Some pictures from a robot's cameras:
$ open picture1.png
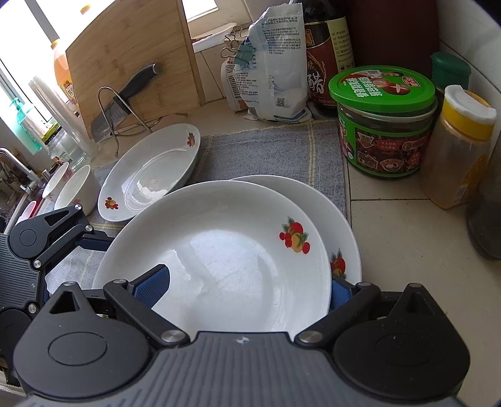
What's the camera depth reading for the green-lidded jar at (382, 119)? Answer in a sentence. It's 14.3 centimeters away.
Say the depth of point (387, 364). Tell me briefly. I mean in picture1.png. Approximately 3.9 centimeters.
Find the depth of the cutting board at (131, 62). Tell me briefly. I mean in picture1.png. 29.6 centimeters from the camera.
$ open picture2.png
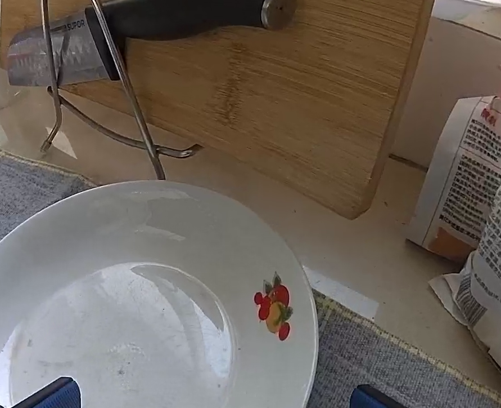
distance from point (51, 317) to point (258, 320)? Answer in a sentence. The distance is about 11.0 centimeters.
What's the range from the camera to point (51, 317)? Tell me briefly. 19.6 centimeters.
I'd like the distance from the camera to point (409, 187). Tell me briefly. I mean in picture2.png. 26.0 centimeters from the camera.
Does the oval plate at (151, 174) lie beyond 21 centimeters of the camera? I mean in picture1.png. yes
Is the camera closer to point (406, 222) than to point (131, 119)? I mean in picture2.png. yes
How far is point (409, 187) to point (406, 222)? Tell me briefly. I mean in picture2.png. Looks like 3.2 centimeters.
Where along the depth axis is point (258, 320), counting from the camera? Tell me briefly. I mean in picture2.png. Estimated at 18.3 centimeters.
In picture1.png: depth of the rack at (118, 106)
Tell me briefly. Approximately 35.0 centimeters.
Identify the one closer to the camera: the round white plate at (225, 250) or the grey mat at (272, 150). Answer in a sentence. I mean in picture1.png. That would be the round white plate.
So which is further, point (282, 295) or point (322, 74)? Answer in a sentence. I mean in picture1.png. The more distant is point (322, 74).
